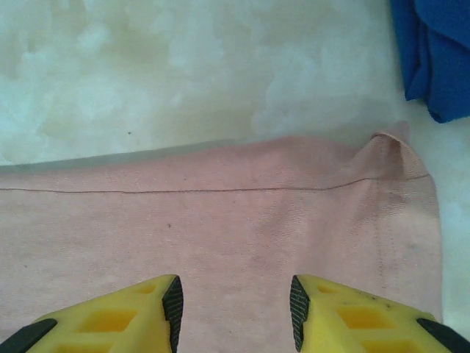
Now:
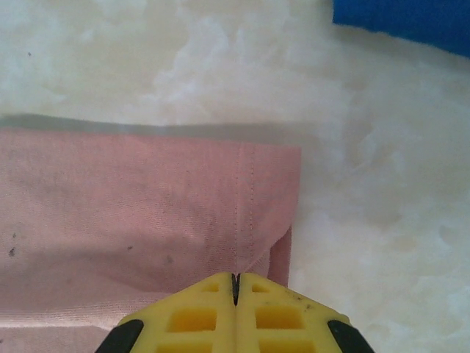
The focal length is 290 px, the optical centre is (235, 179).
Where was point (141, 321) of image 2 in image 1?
on the gripper
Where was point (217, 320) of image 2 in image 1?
on the gripper
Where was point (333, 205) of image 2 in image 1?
[462, 194]
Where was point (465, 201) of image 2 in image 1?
out of view
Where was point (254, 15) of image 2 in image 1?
[333, 30]
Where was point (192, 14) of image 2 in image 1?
[270, 48]
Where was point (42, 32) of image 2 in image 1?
[134, 109]
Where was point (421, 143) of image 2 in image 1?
out of view
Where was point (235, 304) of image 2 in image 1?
on the gripper
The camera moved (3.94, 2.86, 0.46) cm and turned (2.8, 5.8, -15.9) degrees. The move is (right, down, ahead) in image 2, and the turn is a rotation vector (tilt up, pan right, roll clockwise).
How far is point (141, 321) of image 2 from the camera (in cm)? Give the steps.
Match in image 1: it moves with the camera, so can't triangulate
Estimated depth ≈ 6.3 cm
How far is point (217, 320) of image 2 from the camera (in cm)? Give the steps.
Match in image 1: it moves with the camera, so can't triangulate
Estimated depth ≈ 6.5 cm
